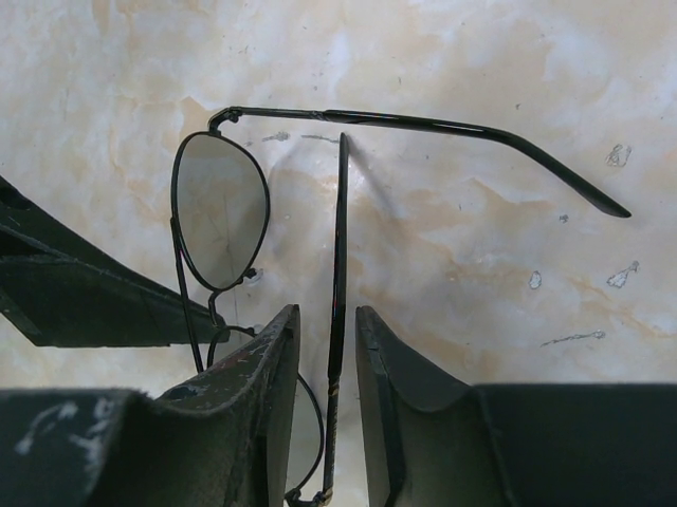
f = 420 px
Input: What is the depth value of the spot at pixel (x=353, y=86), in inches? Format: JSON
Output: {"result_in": 6.7}
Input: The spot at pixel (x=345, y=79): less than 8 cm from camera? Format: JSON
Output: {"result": false}
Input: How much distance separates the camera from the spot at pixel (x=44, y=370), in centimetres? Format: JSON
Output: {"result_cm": 25.6}
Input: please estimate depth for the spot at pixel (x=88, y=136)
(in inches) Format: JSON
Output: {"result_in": 9.5}
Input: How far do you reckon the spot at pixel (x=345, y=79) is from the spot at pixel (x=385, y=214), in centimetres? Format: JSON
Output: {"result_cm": 6.0}
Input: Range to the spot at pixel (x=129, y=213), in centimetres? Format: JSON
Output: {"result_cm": 22.6}
